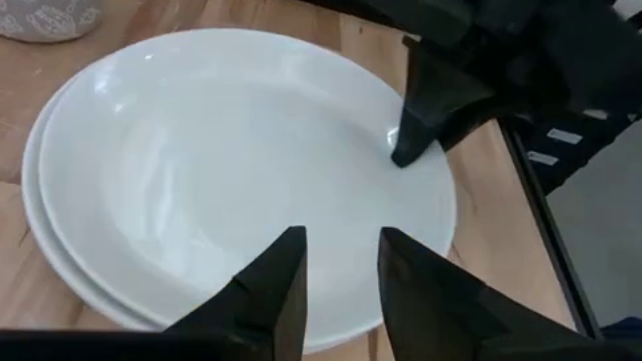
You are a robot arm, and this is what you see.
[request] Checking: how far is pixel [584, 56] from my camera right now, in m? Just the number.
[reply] 0.214
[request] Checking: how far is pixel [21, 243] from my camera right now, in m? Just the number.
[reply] 0.199
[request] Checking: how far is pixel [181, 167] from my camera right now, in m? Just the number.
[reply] 0.252
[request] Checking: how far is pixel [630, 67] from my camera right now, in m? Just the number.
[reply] 0.204
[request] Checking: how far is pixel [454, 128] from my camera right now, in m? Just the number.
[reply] 0.286
